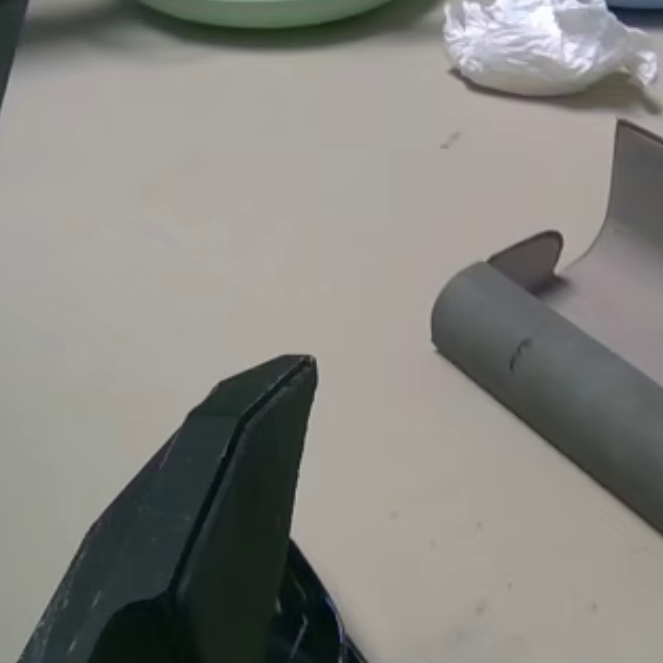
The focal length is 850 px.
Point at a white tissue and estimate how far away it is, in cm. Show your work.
Position in the image: (549, 41)
Edges: (447, 40), (618, 23)
Size in pixels = sqrt((618 - 447)^2 + (40 - 23)^2) = 172 px
Actual size: about 7.8 cm
Depth = focal length * actual size / size in pixels = 850 * 7.8 / 172 = 38.5 cm
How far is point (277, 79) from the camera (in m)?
0.387
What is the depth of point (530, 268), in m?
0.278
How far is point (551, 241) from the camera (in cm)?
27.7
